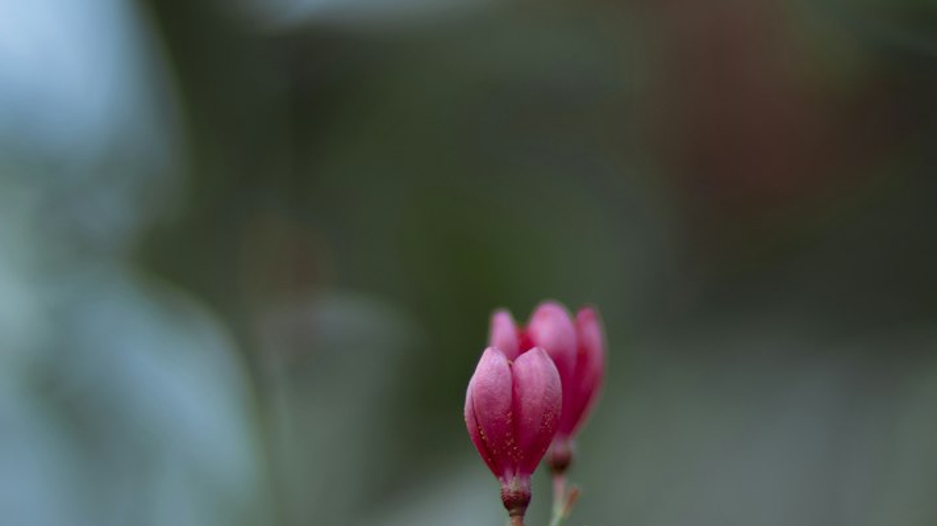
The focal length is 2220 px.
Operator: Planning a pinch grasp on the pink flower bud at <567, 359>: how wide is it? Give it in cm. Roughly is fine. Say it as you would aloud.
Robot: one centimetre
Operator: What is the length of the pink flower bud at <567, 359> at its widest or tallest, whichever is longer? Give it in cm. Roughly is fine. Say it as you would aloud.
Robot: two centimetres
Operator: Find the depth of the pink flower bud at <567, 359>. Give it in cm. Roughly is fine. Say it as you would aloud.
Robot: twenty-six centimetres
Operator: How far away from the viewer does the flower petal at <533, 405> sit? Give it in cm. Roughly is fine. Say it as you would aloud.
Robot: twenty-five centimetres
